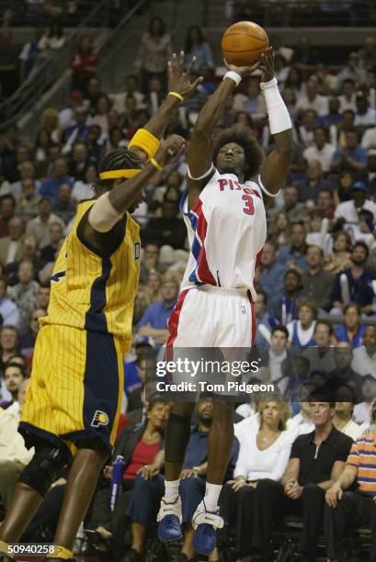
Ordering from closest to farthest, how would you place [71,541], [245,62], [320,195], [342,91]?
[71,541] → [245,62] → [320,195] → [342,91]

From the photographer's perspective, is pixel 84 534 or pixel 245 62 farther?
pixel 84 534

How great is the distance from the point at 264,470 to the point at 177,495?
3293 mm

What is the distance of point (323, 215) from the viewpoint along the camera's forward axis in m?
14.7

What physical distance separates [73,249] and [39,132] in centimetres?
1315

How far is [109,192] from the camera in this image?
607cm

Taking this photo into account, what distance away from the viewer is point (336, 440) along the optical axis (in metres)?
10.2

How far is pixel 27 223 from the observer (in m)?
16.5

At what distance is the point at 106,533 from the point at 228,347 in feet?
13.7

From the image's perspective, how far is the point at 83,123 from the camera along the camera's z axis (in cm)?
1919

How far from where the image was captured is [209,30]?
21.3 m

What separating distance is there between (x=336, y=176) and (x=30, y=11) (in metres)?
9.67

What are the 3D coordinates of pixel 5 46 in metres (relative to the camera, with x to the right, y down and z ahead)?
(-3.58, -4.62, 21.36)

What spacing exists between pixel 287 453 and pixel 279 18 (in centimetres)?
1265

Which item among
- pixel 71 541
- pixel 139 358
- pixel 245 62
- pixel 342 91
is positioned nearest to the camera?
pixel 71 541

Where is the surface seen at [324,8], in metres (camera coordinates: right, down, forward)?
(2.66, -5.30, 21.11)

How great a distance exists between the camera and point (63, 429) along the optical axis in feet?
20.0

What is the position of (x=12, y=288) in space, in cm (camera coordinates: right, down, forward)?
(-240, 11, 1484)

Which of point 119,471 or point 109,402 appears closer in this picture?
point 109,402

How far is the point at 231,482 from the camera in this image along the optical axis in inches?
400

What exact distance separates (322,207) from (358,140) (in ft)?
7.87

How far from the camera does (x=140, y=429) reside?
1122 cm

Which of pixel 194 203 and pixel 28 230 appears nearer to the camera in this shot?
pixel 194 203
